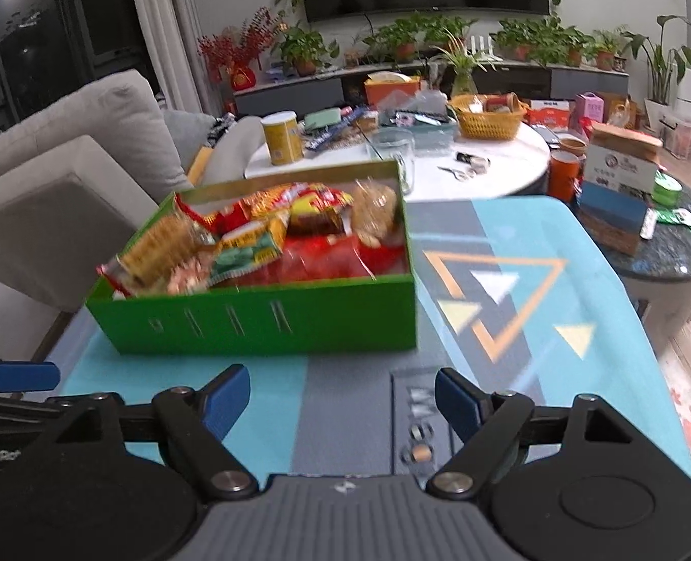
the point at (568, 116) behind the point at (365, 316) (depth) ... 1610 mm.
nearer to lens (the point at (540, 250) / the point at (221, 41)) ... The point at (540, 250).
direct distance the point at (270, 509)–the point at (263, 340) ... 234 mm.
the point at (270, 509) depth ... 49 mm.
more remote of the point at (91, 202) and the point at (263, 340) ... The point at (91, 202).
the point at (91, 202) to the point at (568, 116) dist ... 2412 mm.
